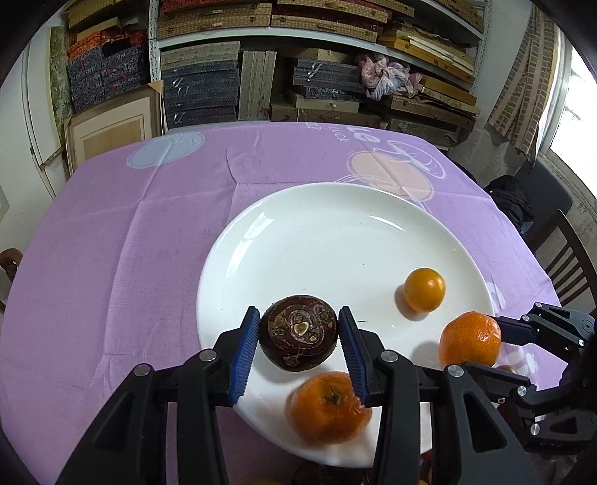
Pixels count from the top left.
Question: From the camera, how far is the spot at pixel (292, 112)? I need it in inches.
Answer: Approx. 40.3 inches

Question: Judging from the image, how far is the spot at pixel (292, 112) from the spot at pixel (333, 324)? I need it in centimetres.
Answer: Approx. 119.3 centimetres

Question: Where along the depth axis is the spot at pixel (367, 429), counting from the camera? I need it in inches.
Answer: Approx. 4.5 inches

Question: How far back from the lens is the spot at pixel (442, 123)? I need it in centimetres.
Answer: Approx. 109.6 centimetres

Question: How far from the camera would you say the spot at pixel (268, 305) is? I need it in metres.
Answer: Approx. 0.176 metres

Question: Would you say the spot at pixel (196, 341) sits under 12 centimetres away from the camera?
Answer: No

